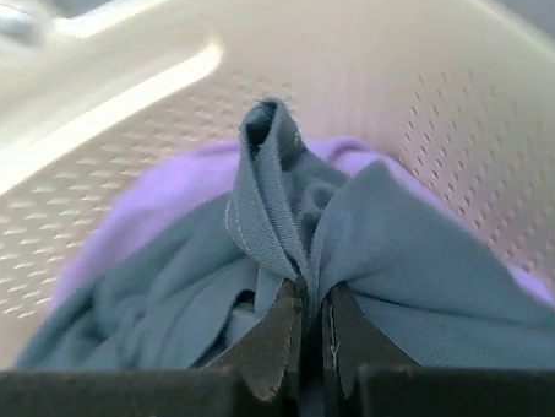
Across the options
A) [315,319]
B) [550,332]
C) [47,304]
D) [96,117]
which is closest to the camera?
[315,319]

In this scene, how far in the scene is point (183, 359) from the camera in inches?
6.06

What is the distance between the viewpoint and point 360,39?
195 mm

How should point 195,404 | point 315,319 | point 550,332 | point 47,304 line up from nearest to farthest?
point 195,404, point 315,319, point 550,332, point 47,304

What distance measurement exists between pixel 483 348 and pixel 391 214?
0.05 m

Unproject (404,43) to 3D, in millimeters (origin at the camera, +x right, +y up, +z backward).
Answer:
(50, 65, -186)

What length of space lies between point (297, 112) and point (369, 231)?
0.333ft

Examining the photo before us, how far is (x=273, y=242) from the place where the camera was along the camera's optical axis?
0.14 meters

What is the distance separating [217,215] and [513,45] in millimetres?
121

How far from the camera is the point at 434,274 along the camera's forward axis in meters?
0.14

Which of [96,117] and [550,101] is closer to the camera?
[550,101]

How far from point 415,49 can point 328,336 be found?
5.19 inches

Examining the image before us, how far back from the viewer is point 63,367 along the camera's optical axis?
192 millimetres

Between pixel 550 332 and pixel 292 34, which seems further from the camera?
pixel 292 34

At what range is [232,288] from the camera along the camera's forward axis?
0.16 meters

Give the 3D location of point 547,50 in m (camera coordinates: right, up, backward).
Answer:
(0.083, 0.049, -0.142)

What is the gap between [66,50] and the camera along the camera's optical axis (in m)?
0.17

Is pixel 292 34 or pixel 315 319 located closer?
pixel 315 319

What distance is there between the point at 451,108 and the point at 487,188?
0.04 m

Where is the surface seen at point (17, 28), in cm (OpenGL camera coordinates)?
(-8.3, 5.8, -16.2)

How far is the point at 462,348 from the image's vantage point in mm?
136

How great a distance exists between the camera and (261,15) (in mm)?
194

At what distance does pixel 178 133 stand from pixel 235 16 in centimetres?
5.9
